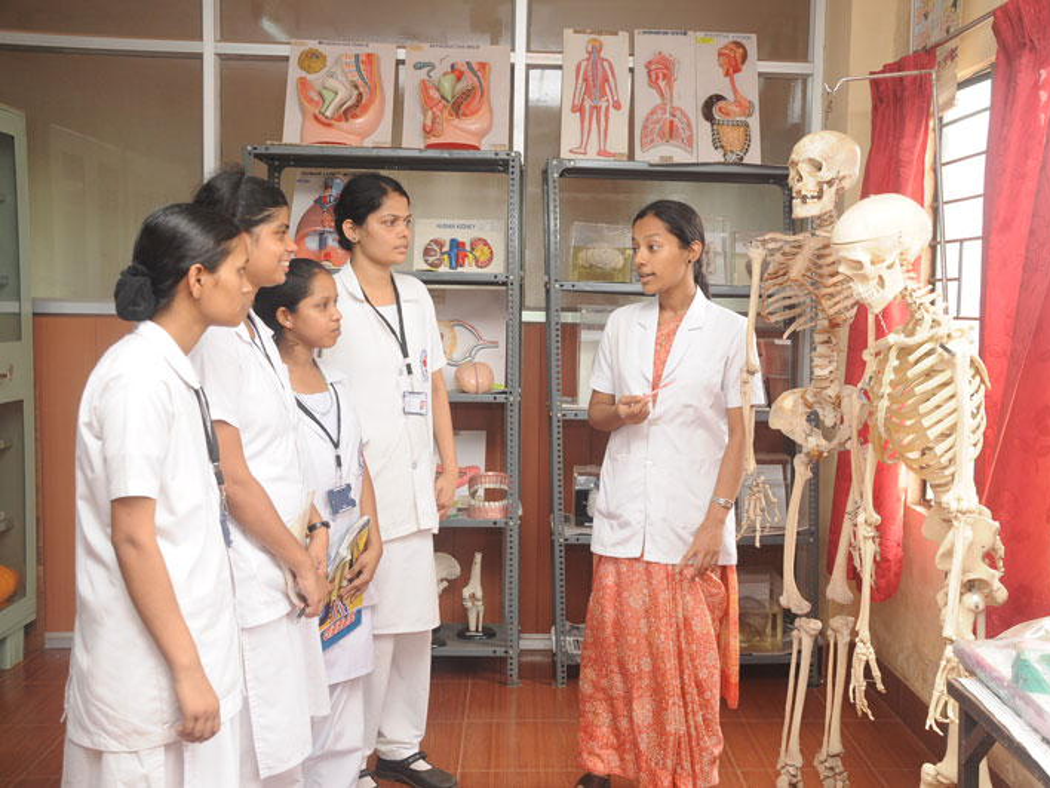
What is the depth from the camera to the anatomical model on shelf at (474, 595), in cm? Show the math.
Edge pixels: (475, 553), (488, 639)
Actual span across the line of sight ≈ 35.3 cm
Span in the image = √((488 - 475)² + (639 - 553)²) = 87 px
Focal length ≈ 980 px
Depth = focal length × actual span / span in the image = 980 × 35.3 / 87 = 397.6 cm
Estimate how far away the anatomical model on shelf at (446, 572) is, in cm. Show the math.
Edge pixels: (438, 552), (442, 594)
Actual span across the line of sight ≈ 17.2 cm
Span in the image = √((442 - 438)² + (594 - 552)²) = 42 px
Depth = focal length × actual span / span in the image = 980 × 17.2 / 42 = 401.3 cm
